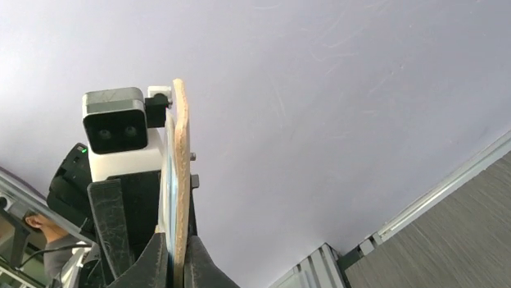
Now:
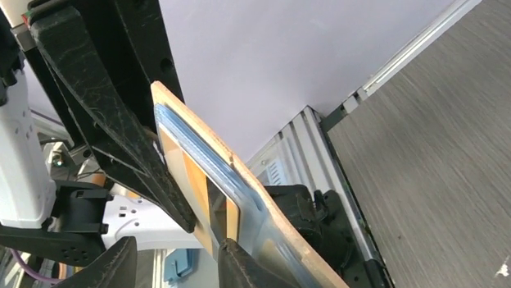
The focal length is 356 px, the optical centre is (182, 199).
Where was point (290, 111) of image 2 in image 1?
[307, 246]
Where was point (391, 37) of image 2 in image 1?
[401, 192]
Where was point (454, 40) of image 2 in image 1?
[458, 203]
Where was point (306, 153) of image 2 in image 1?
out of view
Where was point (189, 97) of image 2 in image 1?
[215, 222]
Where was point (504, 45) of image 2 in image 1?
[502, 213]
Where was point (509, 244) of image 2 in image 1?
out of view
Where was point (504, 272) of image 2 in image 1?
out of view
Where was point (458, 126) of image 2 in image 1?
[471, 281]
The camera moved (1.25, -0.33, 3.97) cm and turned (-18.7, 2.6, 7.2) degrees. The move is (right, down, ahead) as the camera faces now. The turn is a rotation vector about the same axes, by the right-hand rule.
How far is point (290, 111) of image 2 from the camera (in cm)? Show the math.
Match in image 1: (307, 246)
Lens distortion: small
With the camera's turn undone = (307, 246) rotated by (18.7, -2.6, -7.2) degrees = (289, 114)
Shift in y = 114 - 111 = 3 px, too small to triangulate
Depth by eye ≈ 69.0 cm
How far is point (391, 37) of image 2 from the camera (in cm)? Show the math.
Match in image 1: (401, 192)
Lens distortion: small
With the camera's turn undone = (401, 192) rotated by (18.7, -2.6, -7.2) degrees = (384, 44)
Shift in x = 384 - 391 = -7 px, too small to triangulate
Depth by eye ≈ 57.9 cm
